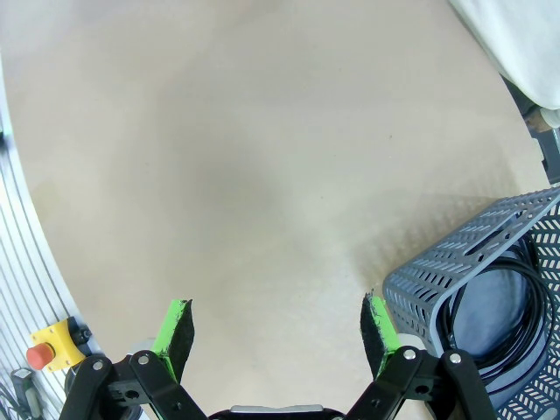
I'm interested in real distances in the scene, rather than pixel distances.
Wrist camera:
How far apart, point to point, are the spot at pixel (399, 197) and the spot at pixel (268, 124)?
15.3 cm

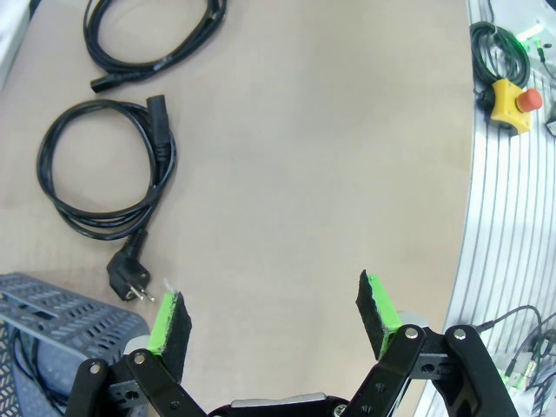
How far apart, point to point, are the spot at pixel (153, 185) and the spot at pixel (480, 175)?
49.3 cm

